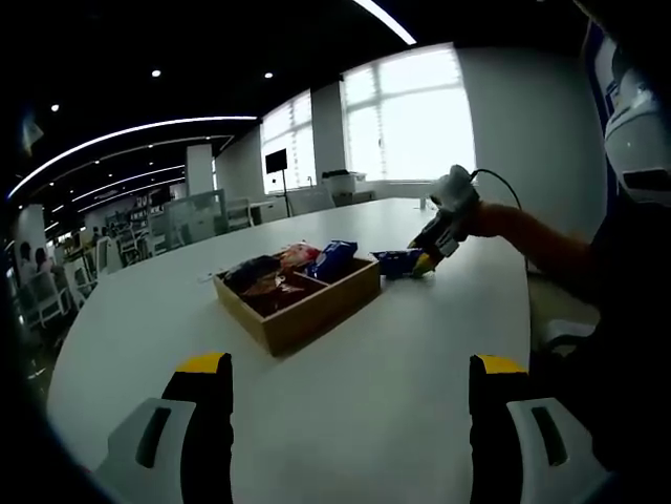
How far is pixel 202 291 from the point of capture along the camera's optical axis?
37.8 centimetres

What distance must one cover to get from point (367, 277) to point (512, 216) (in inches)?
10.51

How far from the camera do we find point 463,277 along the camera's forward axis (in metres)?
0.36

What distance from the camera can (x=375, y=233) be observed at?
721mm

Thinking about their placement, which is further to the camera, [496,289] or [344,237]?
[344,237]

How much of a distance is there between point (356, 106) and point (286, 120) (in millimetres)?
1642

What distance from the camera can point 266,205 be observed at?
329.0 cm

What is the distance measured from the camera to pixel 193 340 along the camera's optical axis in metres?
0.23

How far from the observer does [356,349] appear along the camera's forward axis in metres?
0.22

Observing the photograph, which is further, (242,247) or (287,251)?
(242,247)

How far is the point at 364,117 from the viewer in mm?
2505

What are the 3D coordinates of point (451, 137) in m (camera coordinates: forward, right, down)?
(1.930, 1.123, -1.274)

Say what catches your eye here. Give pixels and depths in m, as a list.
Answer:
- Oreo pack (394, 261): 0.381 m
- box (304, 310): 0.240 m

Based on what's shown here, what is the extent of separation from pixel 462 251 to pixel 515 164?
1925 mm

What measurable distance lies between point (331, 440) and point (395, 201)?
6.064ft

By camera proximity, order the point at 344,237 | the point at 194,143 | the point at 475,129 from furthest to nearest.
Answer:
the point at 194,143 → the point at 475,129 → the point at 344,237

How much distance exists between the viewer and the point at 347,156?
2840 millimetres

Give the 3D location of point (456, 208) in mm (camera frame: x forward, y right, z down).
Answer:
(322, 179, -77)
